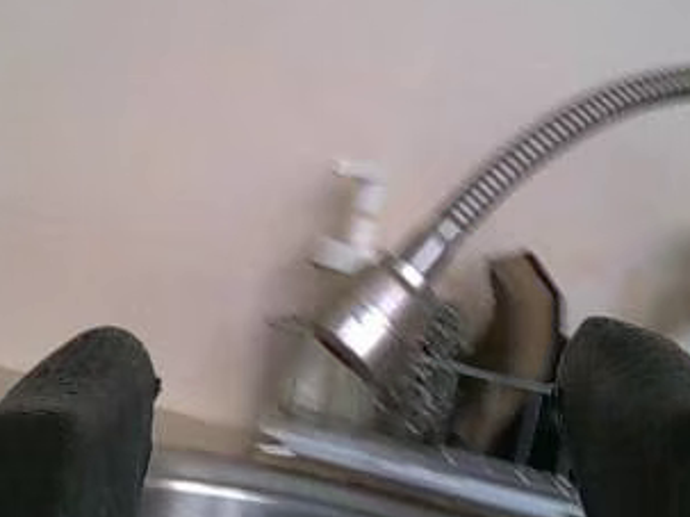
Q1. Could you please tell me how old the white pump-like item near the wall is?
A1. I'm sorry, but I can't tell its age from this photo.

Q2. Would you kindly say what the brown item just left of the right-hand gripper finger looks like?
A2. A brown, curved object with dark edges

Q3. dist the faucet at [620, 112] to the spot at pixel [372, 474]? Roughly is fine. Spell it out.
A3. Twenty-four centimetres

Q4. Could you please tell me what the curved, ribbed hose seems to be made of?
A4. It seems to be made of shiny, silver-coloured metal.

